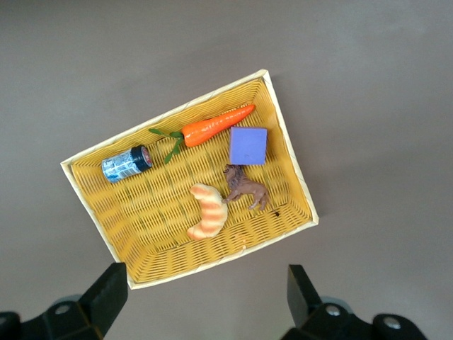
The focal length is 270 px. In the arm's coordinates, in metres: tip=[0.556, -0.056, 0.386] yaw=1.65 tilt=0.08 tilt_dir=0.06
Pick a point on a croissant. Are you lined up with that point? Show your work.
Croissant: at (214, 210)
Where the gripper would land: (220, 164)
Gap right in the picture ≈ -0.013 m
Gap up in the picture ≈ -0.083 m
Picture right, in the arm's axes = (cos(yaw), sin(yaw)) = (cos(1.65), sin(1.65)) = (-0.079, 0.997)
Picture up, in the arm's axes = (-sin(yaw), cos(yaw)) = (-0.997, -0.079)
Move = gap right × picture right + gap up × picture up = -0.013 × (-0.079, 0.997) + (-0.083) × (-0.997, -0.079) = (0.084, -0.006) m
Goal = tip + move = (0.556, -0.056) + (0.084, -0.006) = (0.640, -0.062) m
Length of the move = √(0.084² + (-0.006)²) = 0.084 m
Lined up (within 0.02 m)? 0.084 ≥ 0.02, so no
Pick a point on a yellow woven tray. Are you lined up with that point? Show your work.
Yellow woven tray: at (142, 214)
Where the gripper would land: (220, 164)
Gap right in the picture ≈ -0.163 m
Gap up in the picture ≈ -0.101 m
Picture right, in the arm's axes = (cos(yaw), sin(yaw)) = (cos(1.65), sin(1.65)) = (-0.079, 0.997)
Picture up, in the arm's axes = (-sin(yaw), cos(yaw)) = (-0.997, -0.079)
Move = gap right × picture right + gap up × picture up = -0.163 × (-0.079, 0.997) + (-0.101) × (-0.997, -0.079) = (0.114, -0.155) m
Goal = tip + move = (0.556, -0.056) + (0.114, -0.155) = (0.670, -0.211) m
Length of the move = √(0.114² + (-0.155)²) = 0.192 m
Lined up (within 0.02 m)? 0.192 ≥ 0.02, so no
